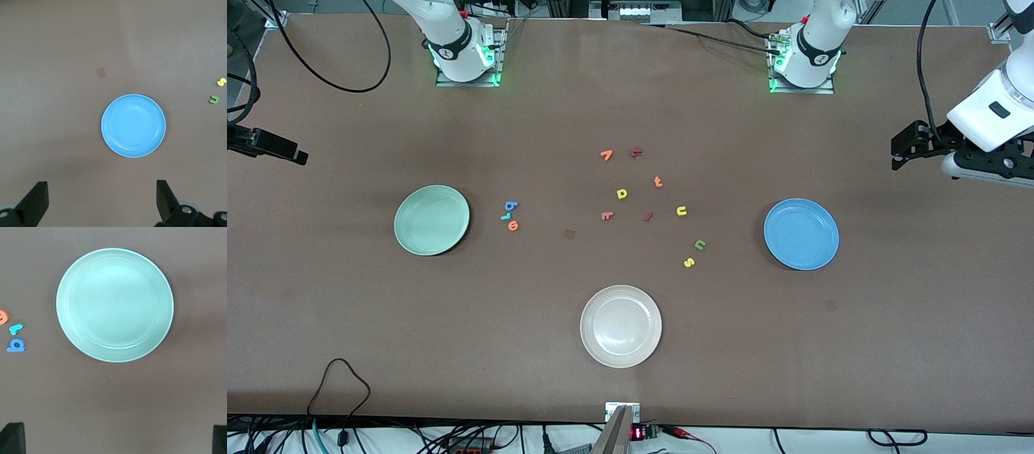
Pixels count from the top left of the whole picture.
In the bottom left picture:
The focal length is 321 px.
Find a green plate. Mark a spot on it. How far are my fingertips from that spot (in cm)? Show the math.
Where the fingertips would meet: pixel (122, 432), depth ≈ 16.4 cm
Green plate: pixel (115, 305), depth ≈ 55.9 cm
Ahead = object depth - fingertip depth = 55.9 - 16.4 = 39.5 cm
Right of the fingertips ≈ -3.8 cm
Down from the fingertips ≈ -7.9 cm
Distance = sqrt(ahead^2 + right^2 + down^2) = sqrt(39.5^2 + (-3.8)^2 + (-7.9)^2) = 40.5 cm
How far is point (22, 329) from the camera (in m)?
0.58
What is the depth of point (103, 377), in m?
0.60
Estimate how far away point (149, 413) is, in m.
0.61
